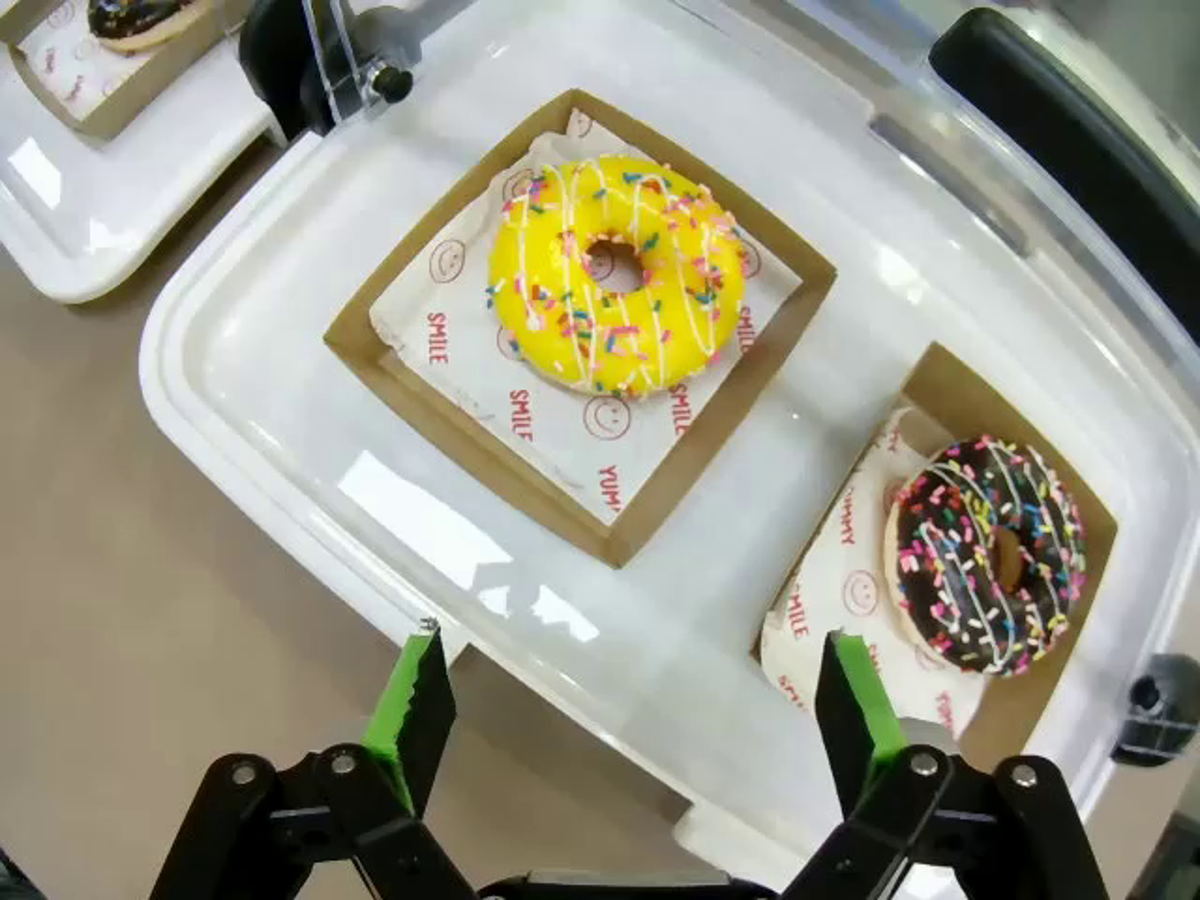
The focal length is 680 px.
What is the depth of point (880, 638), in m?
0.247
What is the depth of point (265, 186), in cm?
23.4
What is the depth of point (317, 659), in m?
0.236
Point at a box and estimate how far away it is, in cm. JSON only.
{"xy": [351, 338], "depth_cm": 22.8}
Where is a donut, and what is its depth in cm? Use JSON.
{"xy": [593, 338], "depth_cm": 22.7}
